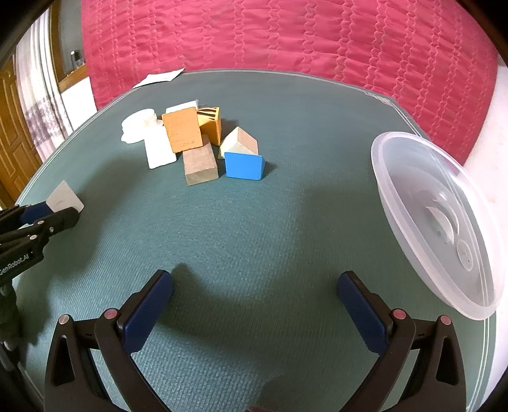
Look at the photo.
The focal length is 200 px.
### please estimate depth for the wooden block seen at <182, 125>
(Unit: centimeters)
~14.8 centimeters

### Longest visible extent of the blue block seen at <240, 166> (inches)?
~1.2 inches

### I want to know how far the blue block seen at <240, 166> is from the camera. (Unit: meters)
~0.155 meters

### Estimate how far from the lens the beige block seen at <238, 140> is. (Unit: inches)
~6.6 inches

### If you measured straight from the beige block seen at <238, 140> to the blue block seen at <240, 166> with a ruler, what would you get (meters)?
~0.031 meters

